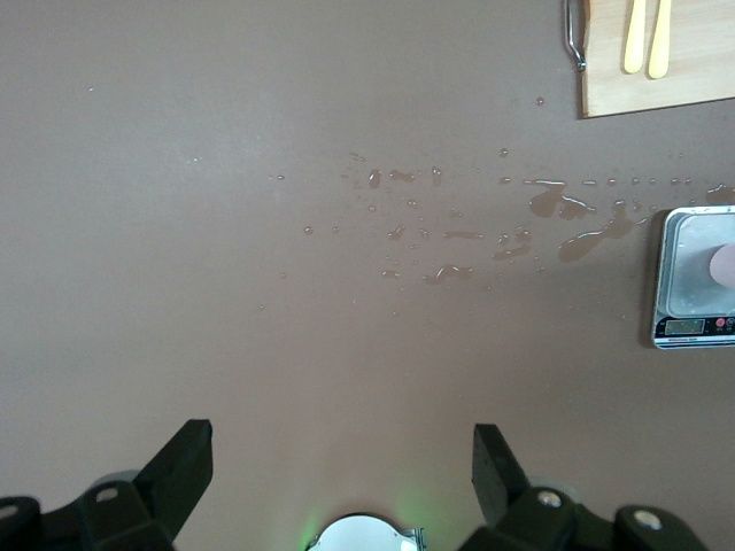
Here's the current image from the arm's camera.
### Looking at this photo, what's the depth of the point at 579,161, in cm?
60 centimetres

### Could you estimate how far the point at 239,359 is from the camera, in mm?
663 millimetres

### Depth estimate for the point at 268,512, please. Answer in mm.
728 millimetres

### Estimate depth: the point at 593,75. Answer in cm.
56 centimetres

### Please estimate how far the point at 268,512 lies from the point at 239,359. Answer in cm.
27 centimetres

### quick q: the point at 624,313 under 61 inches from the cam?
yes

